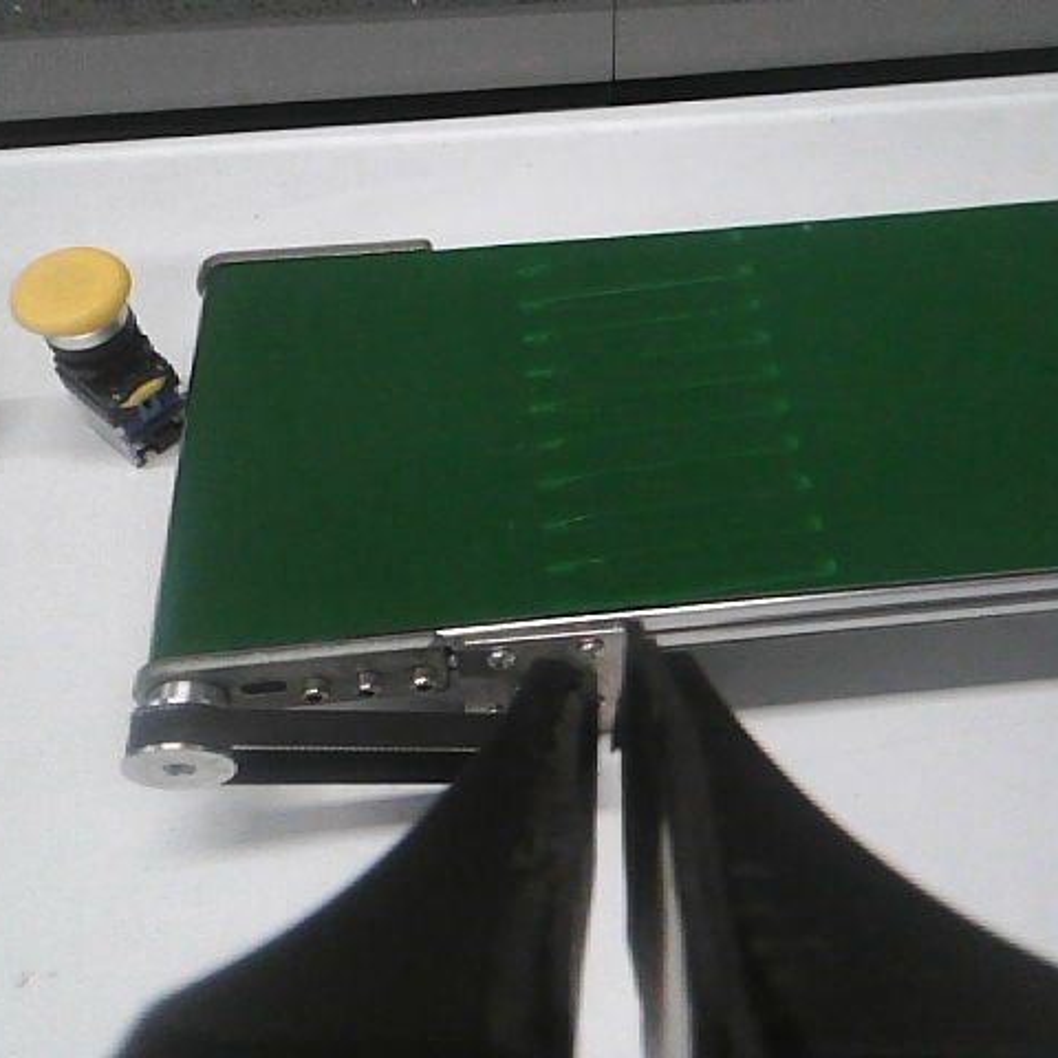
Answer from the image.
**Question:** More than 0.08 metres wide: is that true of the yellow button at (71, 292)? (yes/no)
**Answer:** No

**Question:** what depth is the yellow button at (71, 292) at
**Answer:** 14.1 inches

